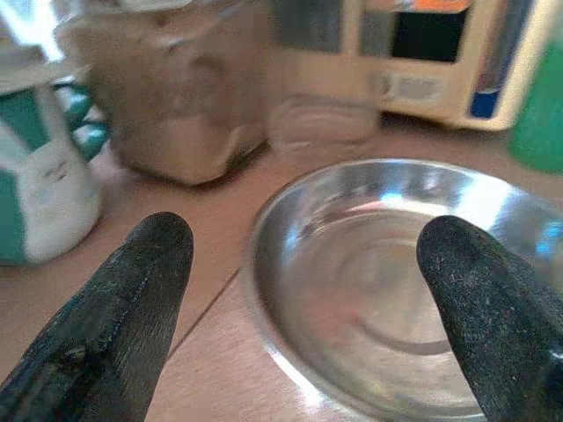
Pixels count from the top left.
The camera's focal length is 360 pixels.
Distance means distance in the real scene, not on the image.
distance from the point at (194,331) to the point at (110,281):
121mm
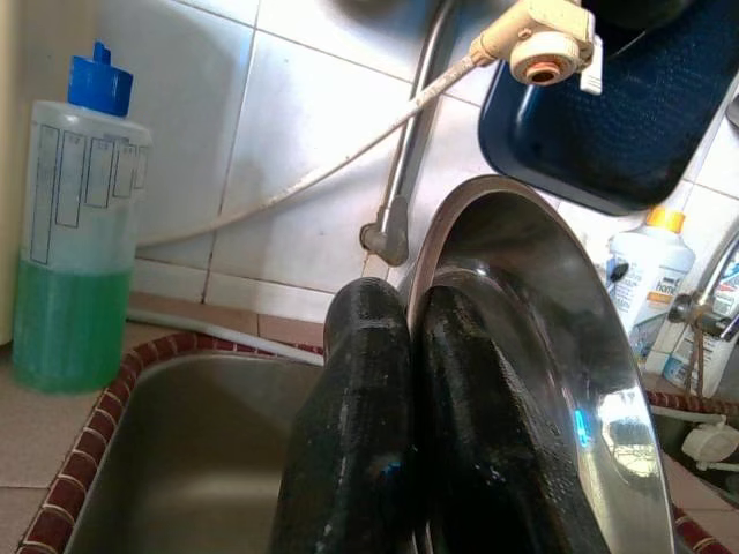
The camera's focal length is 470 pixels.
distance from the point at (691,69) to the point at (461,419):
588mm
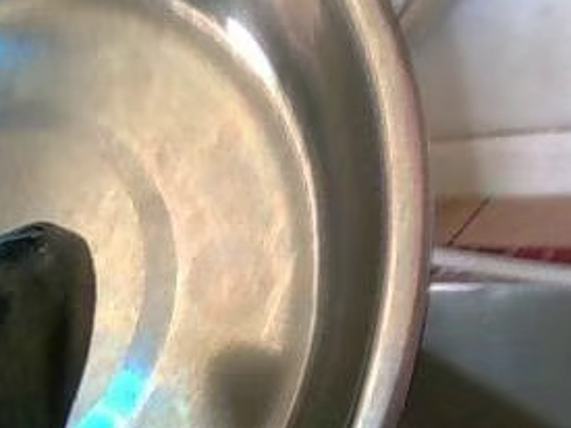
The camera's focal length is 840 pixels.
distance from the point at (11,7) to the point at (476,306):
298mm
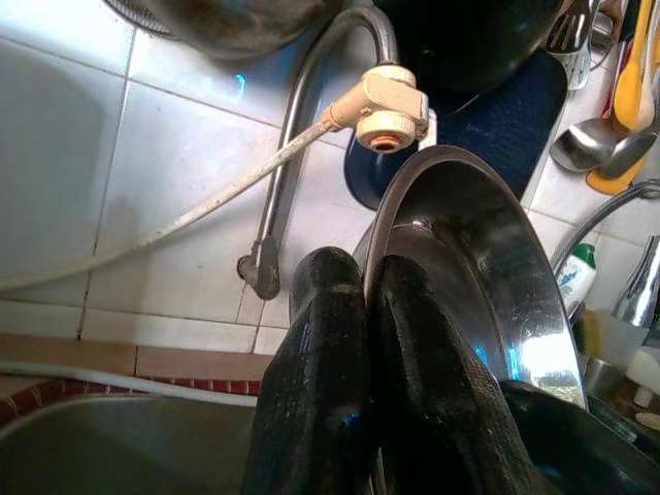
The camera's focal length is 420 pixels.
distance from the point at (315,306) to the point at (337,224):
447mm
